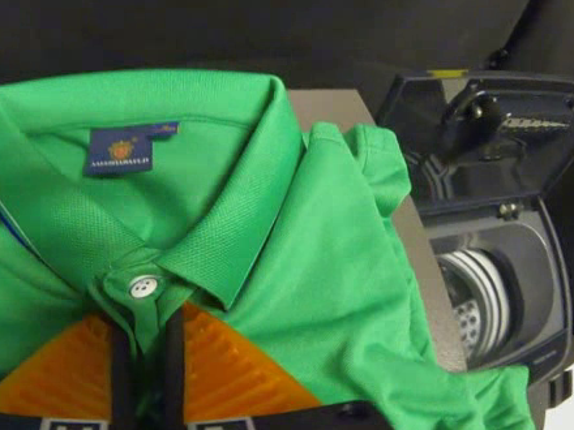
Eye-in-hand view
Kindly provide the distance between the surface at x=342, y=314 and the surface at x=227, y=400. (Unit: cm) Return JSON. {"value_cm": 8.3}
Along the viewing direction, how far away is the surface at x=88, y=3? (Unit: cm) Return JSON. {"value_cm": 51.5}
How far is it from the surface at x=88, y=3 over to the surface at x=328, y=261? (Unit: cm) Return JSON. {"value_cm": 59.4}
